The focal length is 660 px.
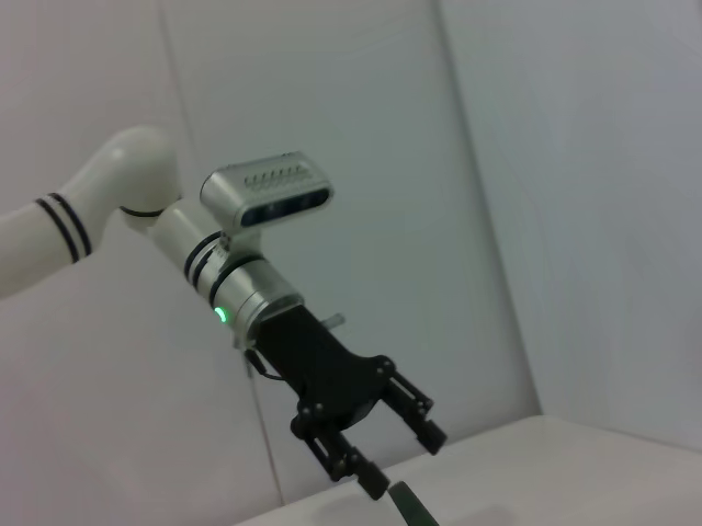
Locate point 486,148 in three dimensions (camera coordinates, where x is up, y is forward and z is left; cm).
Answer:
(15.6, 88.9, -17.1)

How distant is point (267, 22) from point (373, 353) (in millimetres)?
450

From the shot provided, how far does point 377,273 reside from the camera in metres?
0.888

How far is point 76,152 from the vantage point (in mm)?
777

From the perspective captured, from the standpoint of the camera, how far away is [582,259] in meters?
0.758

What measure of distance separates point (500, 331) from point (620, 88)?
39.9cm

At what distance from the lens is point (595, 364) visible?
2.574 feet

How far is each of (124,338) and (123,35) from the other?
36.3 centimetres

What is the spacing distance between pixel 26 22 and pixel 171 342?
407 millimetres

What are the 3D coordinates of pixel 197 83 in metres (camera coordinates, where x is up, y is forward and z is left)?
(0.225, 0.829, 0.199)

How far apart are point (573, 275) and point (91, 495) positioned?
0.614m

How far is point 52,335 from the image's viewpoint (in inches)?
30.12

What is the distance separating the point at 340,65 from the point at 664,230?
460 mm

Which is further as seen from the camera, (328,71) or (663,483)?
(328,71)

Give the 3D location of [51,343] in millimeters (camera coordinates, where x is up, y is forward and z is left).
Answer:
(-90, 765, 351)

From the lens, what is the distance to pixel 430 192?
91.4cm

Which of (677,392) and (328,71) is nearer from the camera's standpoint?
(677,392)

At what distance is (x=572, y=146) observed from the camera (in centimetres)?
73.0

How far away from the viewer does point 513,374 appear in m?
0.941

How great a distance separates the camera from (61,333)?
76.8cm
